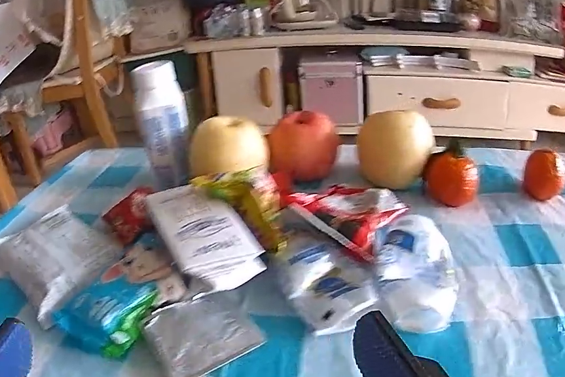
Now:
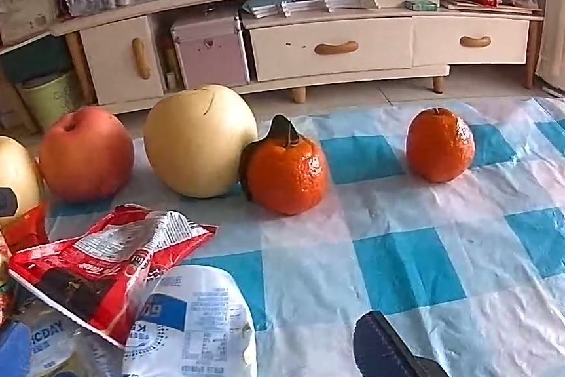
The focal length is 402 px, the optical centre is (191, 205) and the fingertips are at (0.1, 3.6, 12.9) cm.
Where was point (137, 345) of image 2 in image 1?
[385, 260]
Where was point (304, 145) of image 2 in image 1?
[466, 159]
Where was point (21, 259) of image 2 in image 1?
[297, 199]
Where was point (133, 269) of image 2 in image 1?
[372, 218]
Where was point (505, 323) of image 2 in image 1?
out of view
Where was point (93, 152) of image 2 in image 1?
[317, 143]
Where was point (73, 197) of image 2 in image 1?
[292, 175]
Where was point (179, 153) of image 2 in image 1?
[385, 152]
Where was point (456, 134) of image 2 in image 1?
[556, 167]
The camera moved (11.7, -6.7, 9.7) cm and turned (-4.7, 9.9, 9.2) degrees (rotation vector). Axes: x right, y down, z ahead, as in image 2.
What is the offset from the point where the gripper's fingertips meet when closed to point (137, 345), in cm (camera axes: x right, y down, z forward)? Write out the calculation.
In image 1: (385, 260)
Lens distortion: too large to triangulate
Depth ≈ 17.7 cm
Right of the camera ≈ -2.5 cm
Down from the camera ≈ 6.5 cm
From the fingertips = (right, down, depth) - fingertips = (-2.5, 6.5, 17.7) - (0.1, 3.6, 12.9) = (-2.6, 2.9, 4.8) cm
Would closing now pinch that exact spot? no
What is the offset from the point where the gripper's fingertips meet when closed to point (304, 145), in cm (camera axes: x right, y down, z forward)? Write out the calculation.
In image 1: (466, 159)
Lens distortion: too large to triangulate
Depth ≈ 24.4 cm
Right of the camera ≈ 7.1 cm
Down from the camera ≈ -3.8 cm
From the fingertips = (right, down, depth) - fingertips = (7.1, -3.8, 24.4) - (0.1, 3.6, 12.9) = (7.0, -7.4, 11.5) cm
Would closing now pinch that exact spot? no
